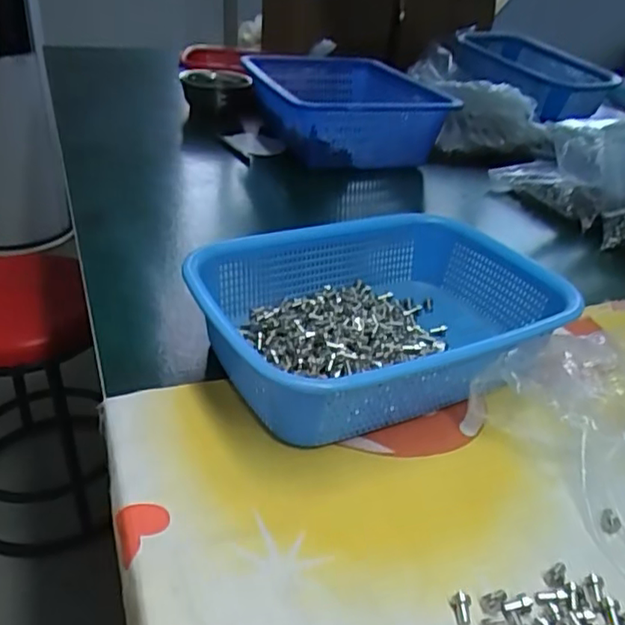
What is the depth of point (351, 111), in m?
0.914
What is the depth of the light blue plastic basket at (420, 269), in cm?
48.6
